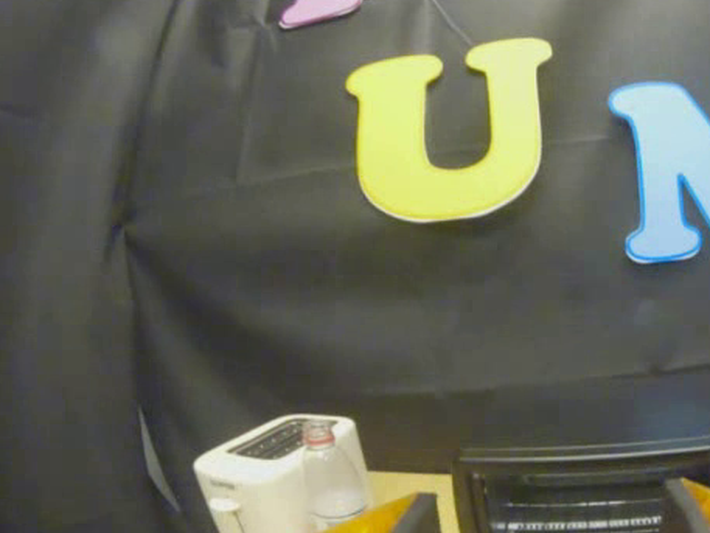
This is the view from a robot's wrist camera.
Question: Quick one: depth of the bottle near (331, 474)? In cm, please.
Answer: 46.4 centimeters

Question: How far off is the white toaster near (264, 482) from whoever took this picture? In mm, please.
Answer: 479 millimeters

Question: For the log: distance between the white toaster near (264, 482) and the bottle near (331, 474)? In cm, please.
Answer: 7.8 centimeters

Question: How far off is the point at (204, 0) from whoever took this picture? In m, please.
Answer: 1.049 meters

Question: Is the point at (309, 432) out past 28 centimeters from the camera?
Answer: Yep

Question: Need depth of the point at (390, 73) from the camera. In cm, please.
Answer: 80.9 centimeters

